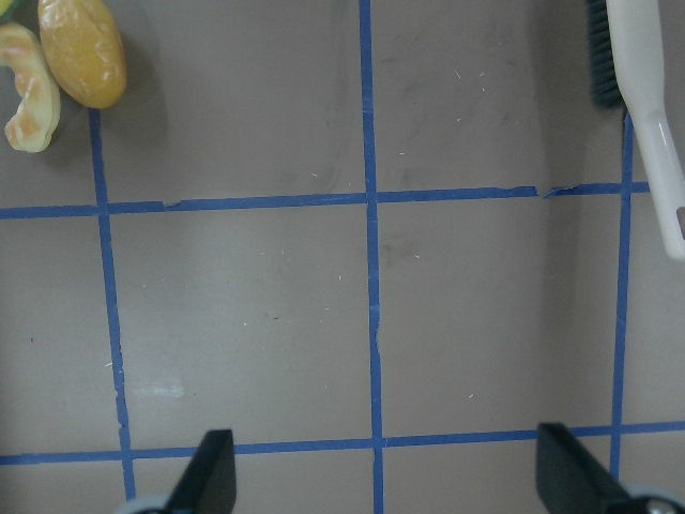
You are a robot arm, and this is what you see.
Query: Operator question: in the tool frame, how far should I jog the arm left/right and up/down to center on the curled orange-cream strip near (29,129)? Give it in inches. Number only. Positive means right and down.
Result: -10.6, -5.4
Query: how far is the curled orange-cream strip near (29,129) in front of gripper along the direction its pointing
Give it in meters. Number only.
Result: 0.253
